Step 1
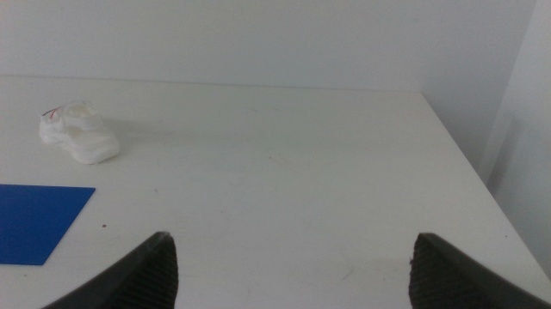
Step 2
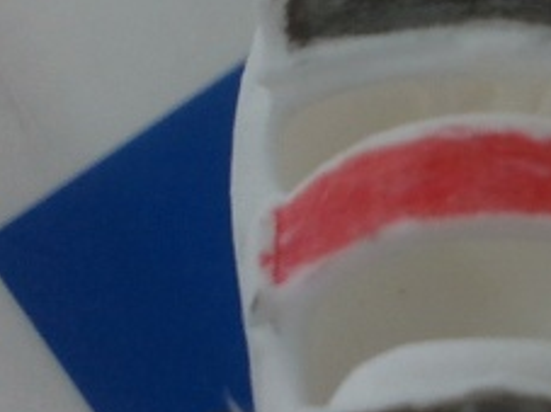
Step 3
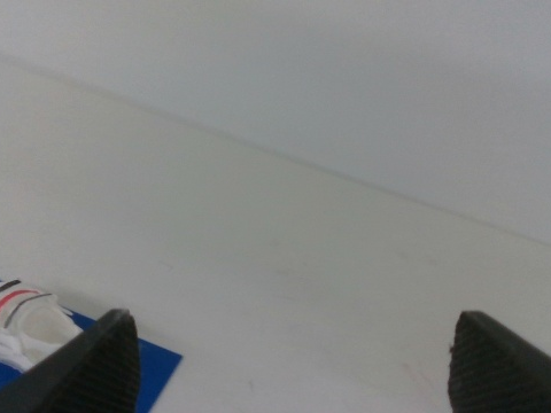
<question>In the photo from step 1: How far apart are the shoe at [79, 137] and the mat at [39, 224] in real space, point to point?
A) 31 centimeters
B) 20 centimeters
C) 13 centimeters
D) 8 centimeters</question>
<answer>C</answer>
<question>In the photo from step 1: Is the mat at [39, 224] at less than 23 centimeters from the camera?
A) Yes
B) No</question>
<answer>B</answer>
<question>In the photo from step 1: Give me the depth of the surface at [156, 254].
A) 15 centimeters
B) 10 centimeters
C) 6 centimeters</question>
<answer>B</answer>
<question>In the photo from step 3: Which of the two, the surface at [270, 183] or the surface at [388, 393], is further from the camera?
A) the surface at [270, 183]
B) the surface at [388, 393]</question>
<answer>A</answer>
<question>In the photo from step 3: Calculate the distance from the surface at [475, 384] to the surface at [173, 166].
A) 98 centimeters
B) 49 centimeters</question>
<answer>B</answer>
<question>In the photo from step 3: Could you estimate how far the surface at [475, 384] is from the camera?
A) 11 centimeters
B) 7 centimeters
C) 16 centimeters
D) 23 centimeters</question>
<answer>A</answer>
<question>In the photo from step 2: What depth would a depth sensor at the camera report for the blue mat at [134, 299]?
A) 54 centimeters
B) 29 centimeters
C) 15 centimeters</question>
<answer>B</answer>
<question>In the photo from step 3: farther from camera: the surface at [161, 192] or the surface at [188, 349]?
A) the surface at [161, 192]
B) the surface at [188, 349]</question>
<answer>A</answer>
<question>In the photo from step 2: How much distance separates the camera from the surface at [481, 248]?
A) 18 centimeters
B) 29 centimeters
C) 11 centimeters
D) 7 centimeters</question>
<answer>C</answer>
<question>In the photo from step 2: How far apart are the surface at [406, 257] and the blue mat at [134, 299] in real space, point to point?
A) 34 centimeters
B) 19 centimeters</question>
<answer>B</answer>
